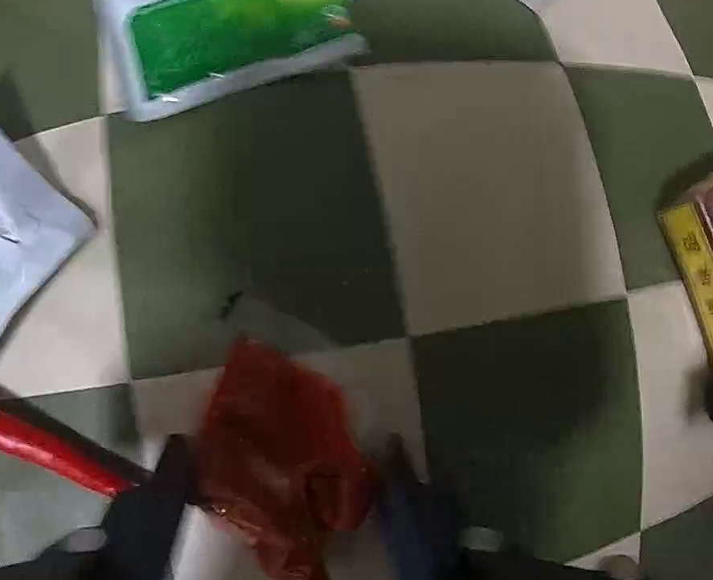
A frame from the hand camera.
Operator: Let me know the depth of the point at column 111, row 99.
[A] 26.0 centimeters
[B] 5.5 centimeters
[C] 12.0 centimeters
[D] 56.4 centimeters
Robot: C
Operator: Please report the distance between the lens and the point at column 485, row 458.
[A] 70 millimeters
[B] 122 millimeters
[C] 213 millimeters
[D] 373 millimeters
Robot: B
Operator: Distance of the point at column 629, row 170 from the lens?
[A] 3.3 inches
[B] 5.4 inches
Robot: B
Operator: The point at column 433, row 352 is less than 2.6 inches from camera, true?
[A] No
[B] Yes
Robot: A
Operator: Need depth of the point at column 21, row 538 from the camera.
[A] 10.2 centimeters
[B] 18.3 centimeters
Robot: A
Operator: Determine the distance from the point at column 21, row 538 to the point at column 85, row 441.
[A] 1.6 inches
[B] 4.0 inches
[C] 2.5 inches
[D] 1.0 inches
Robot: A
